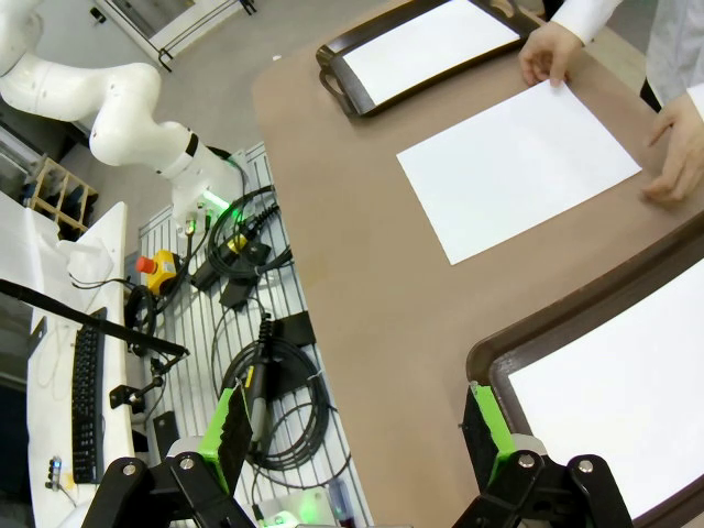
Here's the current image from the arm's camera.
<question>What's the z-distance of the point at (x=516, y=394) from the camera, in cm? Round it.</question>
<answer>Around 39 cm.</answer>
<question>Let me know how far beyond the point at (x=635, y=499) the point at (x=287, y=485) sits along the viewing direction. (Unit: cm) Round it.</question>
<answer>Around 31 cm.</answer>
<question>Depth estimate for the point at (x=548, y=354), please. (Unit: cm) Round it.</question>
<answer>Around 39 cm.</answer>
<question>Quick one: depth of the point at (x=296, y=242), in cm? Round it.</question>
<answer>Around 60 cm.</answer>
